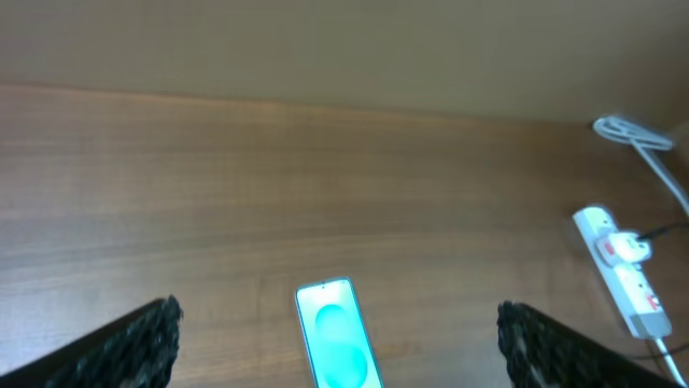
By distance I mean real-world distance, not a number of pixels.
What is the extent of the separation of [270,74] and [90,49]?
221 mm

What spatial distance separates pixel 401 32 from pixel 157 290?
1.449ft

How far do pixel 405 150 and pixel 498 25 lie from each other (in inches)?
8.75

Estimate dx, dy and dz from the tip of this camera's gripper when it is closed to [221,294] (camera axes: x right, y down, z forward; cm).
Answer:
(-13.6, 7.7, 29.0)

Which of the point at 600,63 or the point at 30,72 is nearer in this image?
the point at 30,72

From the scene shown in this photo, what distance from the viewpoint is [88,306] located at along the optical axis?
0.35 metres

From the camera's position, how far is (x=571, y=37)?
538 millimetres

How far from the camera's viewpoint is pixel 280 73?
1.666 feet

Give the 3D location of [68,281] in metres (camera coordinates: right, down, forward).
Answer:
(-0.284, 0.089, 0.354)

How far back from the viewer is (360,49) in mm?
493

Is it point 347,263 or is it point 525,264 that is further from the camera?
point 525,264

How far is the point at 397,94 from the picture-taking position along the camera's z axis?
0.58 metres

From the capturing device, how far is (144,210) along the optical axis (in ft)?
1.35

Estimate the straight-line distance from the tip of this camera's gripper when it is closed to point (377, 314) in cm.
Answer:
34.4

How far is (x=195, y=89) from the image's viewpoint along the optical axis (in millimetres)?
509

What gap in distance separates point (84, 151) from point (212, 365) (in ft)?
1.01

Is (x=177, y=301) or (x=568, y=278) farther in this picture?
(x=568, y=278)

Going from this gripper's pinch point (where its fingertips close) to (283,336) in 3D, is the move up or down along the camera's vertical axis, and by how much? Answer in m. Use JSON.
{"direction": "down", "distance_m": 0.121}

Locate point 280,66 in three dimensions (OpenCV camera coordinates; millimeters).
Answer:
(-92, -183, 497)

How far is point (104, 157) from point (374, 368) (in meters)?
0.41

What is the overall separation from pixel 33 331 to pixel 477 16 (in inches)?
24.58

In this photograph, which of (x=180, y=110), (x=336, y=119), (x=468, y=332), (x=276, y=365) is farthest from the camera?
(x=336, y=119)

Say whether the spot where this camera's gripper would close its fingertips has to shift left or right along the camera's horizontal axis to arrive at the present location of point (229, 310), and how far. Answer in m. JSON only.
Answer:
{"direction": "left", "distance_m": 0.125}

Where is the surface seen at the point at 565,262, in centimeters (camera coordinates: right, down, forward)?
(34.2, 10.5, 53.8)

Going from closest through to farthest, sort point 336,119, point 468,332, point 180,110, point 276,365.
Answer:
point 276,365, point 468,332, point 180,110, point 336,119

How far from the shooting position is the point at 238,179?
0.47 meters

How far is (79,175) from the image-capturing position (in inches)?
16.27
